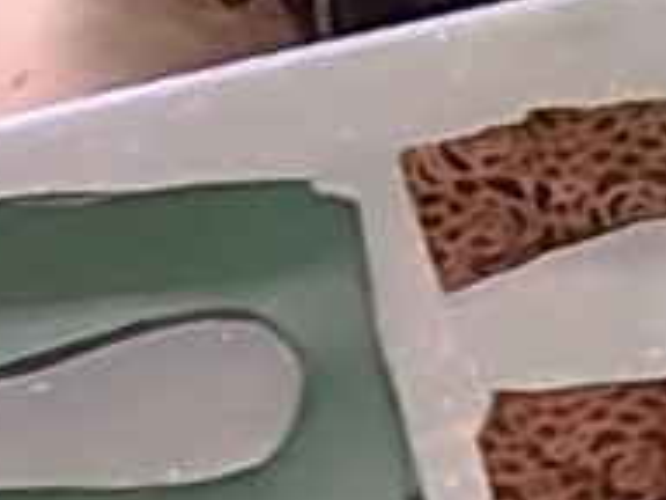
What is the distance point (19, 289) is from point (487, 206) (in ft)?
0.489

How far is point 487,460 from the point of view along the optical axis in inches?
26.54

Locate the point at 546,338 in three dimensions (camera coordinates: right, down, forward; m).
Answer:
(0.066, 0.027, 0.693)

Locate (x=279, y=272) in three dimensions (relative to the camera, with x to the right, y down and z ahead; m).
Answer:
(-0.017, 0.007, 0.712)

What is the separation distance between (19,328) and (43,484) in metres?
0.055

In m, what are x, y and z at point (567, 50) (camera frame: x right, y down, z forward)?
(0.077, -0.066, 0.737)

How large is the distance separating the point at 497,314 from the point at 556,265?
0.082 feet

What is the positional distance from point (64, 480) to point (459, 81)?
0.597 ft

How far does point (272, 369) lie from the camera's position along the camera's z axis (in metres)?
0.695

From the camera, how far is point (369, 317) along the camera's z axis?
0.703 m

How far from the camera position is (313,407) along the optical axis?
0.686 m

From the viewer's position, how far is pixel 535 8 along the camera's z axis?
754 mm

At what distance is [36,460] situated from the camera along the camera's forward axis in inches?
26.94

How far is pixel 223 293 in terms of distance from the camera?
0.711 m

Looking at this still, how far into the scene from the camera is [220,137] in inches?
28.85

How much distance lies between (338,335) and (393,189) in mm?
55

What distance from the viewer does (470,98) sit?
0.733 m
